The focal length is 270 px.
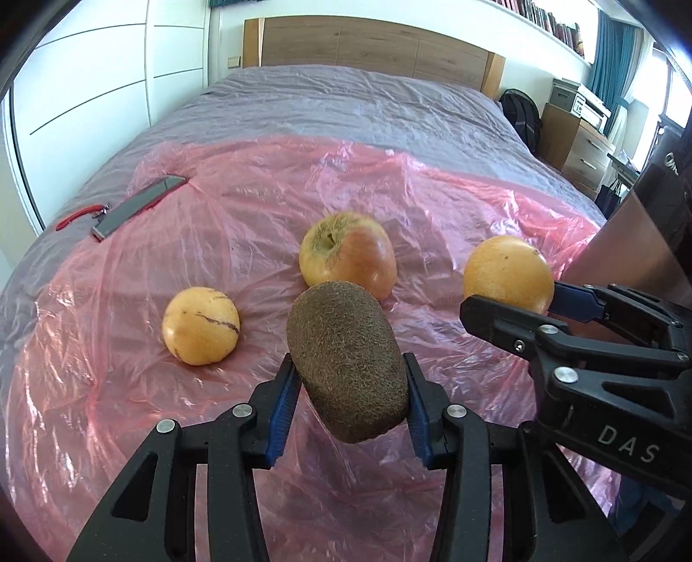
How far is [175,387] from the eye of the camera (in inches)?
5.31

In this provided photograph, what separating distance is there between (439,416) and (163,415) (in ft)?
0.487

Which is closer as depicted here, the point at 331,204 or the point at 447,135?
the point at 331,204

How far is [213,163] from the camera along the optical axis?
0.304 metres

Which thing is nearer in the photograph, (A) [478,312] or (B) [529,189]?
(A) [478,312]

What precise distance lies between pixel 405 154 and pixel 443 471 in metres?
0.346

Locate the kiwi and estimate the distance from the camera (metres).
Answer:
(346,363), 0.091 metres

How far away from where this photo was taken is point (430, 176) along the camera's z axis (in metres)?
0.314

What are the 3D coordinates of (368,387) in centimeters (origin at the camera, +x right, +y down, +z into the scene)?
(0.7, 3.2, 8.6)

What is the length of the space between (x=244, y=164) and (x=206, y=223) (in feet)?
0.396

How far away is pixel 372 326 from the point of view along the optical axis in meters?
0.099

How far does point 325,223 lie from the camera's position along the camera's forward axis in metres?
0.190

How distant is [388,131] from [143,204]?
1.581 ft

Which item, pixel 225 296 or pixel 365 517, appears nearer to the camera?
pixel 365 517

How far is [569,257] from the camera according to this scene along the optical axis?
229mm

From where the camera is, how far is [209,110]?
0.586 meters

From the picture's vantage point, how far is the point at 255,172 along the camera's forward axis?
278 mm

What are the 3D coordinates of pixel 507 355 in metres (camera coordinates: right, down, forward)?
(0.121, 0.048, 0.171)
